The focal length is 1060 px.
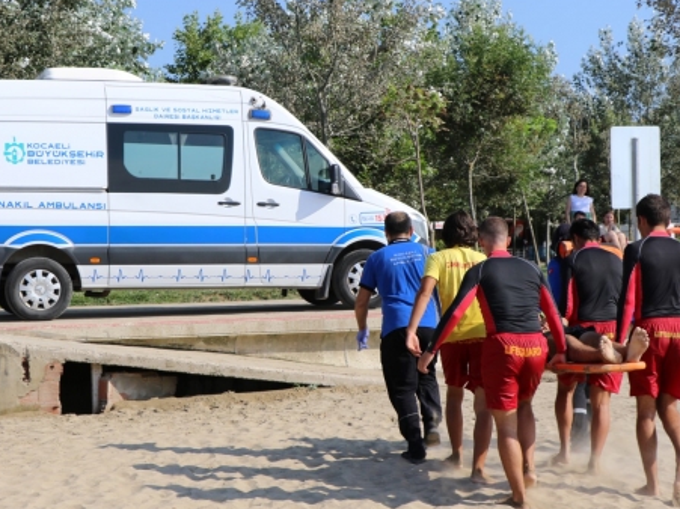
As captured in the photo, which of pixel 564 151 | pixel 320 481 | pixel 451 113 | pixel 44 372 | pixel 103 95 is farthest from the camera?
pixel 564 151

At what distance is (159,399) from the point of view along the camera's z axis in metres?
10.8

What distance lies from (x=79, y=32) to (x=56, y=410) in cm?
1398

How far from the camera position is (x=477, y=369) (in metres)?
7.13

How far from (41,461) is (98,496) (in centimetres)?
121

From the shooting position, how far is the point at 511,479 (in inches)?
254

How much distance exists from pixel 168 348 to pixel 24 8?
43.5 ft

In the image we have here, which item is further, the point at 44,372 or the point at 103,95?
the point at 103,95

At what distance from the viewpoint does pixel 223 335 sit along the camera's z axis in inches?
442

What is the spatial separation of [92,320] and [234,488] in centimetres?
550

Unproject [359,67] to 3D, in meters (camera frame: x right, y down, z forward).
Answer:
(0.43, -4.17, 23.56)

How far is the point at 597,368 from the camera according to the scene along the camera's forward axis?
21.1ft

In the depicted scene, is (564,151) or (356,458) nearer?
(356,458)

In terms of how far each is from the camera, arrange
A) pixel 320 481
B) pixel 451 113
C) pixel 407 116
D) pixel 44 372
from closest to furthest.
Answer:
pixel 320 481 < pixel 44 372 < pixel 407 116 < pixel 451 113

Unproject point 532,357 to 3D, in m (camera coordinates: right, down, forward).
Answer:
(1.16, 0.62, 6.42)

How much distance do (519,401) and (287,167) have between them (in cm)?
686

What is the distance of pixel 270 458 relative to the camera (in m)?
8.11

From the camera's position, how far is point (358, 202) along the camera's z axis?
13.1 metres

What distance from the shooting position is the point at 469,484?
7.20 meters

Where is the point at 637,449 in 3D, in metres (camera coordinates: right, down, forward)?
(2.34, 1.54, 8.45)

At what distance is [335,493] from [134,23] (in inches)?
1061

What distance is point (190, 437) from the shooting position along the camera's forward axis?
896cm

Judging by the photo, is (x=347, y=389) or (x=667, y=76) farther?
(x=667, y=76)
